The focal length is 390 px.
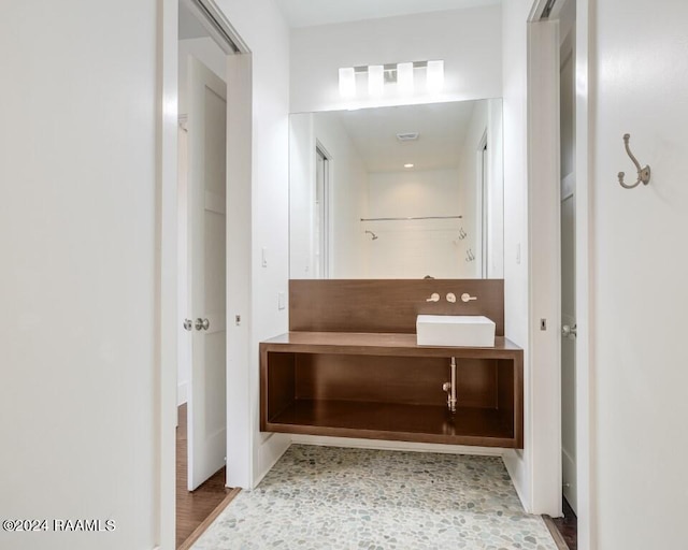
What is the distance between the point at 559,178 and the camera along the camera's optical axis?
5.64 ft

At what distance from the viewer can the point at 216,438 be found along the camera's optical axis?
2.17 meters

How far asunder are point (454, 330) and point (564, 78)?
1427 mm

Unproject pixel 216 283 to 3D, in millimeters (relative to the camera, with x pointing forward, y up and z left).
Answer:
(2197, -46, 726)

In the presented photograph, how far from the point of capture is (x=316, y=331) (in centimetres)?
254

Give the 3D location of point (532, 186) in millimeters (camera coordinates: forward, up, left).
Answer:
(1741, 401, -852)

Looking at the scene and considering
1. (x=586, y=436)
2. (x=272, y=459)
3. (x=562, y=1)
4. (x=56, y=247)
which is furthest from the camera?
(x=272, y=459)

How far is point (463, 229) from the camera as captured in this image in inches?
96.3

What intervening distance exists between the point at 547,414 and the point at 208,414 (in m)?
1.70

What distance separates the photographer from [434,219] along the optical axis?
98.5 inches

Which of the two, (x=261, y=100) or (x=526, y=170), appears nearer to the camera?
(x=526, y=170)

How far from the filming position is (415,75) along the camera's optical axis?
2457 millimetres

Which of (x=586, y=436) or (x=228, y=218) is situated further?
(x=228, y=218)

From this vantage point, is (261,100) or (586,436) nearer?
(586,436)

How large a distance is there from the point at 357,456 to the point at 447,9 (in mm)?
2790

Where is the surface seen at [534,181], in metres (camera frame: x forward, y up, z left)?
(1.74, 0.42, -0.86)

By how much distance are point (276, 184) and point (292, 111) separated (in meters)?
0.60

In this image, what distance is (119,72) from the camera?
1.04 metres

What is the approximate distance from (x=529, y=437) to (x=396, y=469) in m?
0.77

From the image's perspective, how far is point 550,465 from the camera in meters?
1.73

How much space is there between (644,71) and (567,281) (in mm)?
1348

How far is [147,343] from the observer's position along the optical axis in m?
1.17

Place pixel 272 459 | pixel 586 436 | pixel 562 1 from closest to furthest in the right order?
pixel 586 436, pixel 562 1, pixel 272 459
